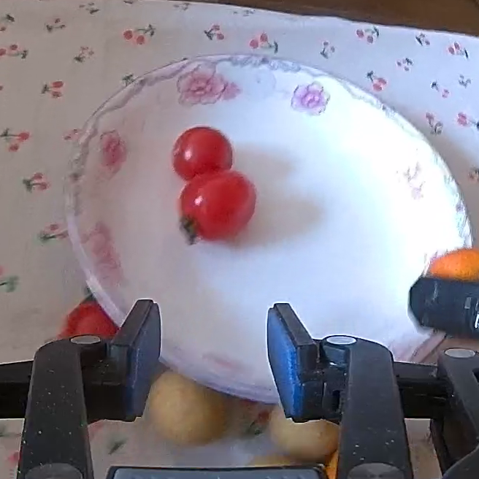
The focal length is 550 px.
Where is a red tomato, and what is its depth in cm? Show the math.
Location: (217, 201)
Edges: (180, 208), (255, 202)
Apparent size = sqrt((255 - 180)^2 + (208 - 202)^2) = 75 px
Physical size: about 3.3 cm
Distance from the camera = focal length * physical size / apparent size = 550 * 3.3 / 75 = 24.2 cm
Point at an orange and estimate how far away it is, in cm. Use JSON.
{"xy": [461, 264], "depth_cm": 17.4}
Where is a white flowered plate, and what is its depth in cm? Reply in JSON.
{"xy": [359, 201], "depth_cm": 27.5}
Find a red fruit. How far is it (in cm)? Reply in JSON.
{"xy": [87, 317], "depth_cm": 19.8}
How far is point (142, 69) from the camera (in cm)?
31.9
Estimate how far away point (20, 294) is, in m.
0.219
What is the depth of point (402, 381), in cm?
9.3
